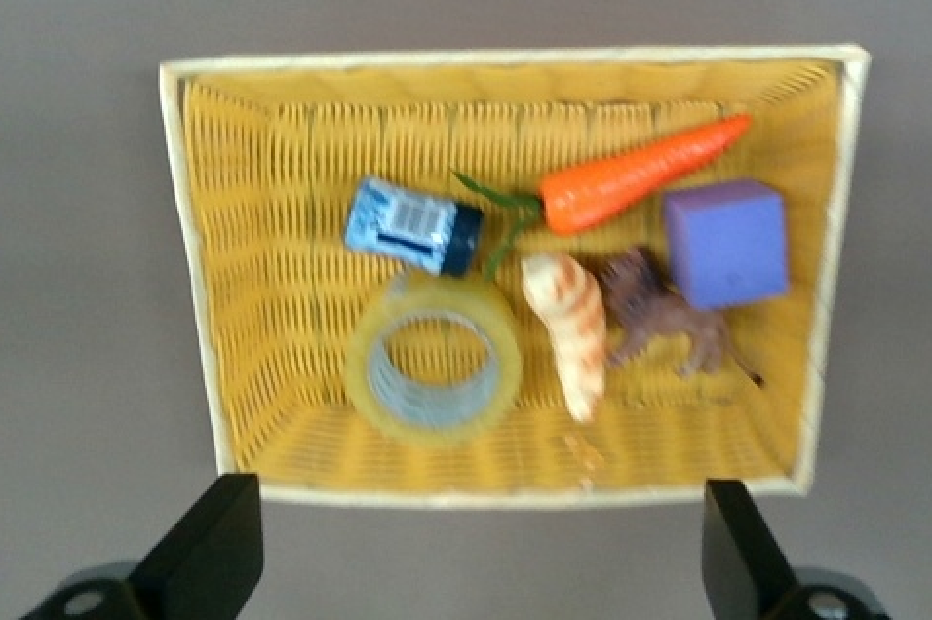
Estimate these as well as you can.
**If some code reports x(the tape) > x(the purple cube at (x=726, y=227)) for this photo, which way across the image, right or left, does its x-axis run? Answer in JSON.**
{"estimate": "left"}

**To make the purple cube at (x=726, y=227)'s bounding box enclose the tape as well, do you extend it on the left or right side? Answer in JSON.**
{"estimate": "left"}

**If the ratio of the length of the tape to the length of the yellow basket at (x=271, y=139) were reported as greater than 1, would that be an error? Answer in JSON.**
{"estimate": "yes"}

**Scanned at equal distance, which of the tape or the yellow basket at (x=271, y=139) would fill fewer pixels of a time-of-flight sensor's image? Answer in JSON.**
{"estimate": "the tape"}

